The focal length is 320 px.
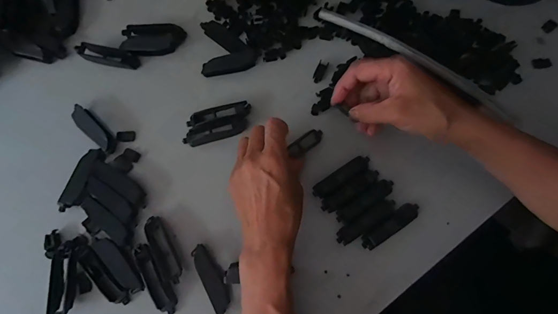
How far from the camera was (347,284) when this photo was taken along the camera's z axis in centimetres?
33.9

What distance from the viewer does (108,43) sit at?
1.323 feet

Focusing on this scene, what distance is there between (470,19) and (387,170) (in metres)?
0.237

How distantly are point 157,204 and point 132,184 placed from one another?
0.120 feet

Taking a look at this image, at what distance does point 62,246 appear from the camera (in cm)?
34.1

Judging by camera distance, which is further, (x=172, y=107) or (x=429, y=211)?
(x=172, y=107)

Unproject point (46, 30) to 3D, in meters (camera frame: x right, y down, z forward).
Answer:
(-0.299, -0.163, 0.415)

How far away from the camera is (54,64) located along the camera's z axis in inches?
16.28

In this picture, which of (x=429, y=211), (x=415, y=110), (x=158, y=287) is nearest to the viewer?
(x=415, y=110)

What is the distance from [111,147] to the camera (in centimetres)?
37.8

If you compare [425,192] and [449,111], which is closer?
[449,111]

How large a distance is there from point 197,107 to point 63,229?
0.201 metres

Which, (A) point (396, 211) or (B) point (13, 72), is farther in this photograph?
(B) point (13, 72)

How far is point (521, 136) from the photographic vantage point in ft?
0.982

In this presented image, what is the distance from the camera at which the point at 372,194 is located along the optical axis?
1.161ft

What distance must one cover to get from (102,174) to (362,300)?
1.014ft

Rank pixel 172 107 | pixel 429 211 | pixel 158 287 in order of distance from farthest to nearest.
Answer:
pixel 172 107
pixel 429 211
pixel 158 287

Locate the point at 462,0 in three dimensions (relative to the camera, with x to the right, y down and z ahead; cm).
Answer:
(24.7, -21.1, 43.4)

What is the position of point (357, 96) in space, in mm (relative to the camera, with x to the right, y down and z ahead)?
(87, -67, 356)

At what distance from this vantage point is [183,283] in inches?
13.18

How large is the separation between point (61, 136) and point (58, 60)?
0.102 metres

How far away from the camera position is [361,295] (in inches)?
13.17

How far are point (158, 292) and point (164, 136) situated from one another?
174mm
